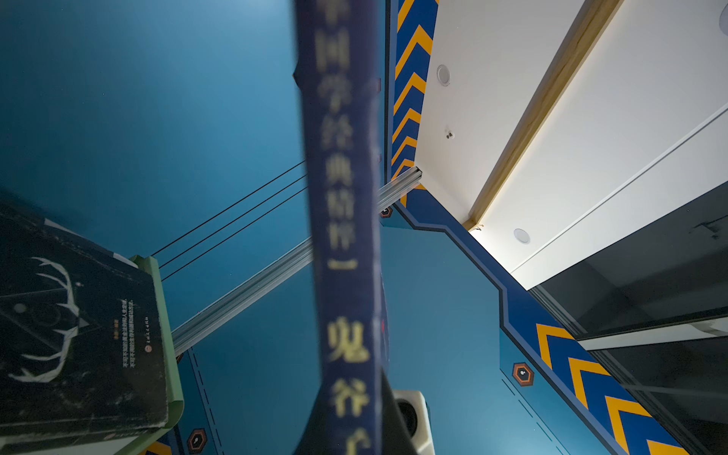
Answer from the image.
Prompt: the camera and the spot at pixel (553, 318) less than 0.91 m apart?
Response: yes

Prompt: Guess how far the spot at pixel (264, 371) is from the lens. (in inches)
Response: 25 in

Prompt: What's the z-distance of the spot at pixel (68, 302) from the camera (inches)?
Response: 7 in

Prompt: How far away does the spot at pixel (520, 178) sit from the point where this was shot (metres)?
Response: 1.78 m

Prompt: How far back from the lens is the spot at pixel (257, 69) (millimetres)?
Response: 352 mm

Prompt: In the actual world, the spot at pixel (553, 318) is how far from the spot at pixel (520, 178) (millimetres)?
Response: 1450 mm

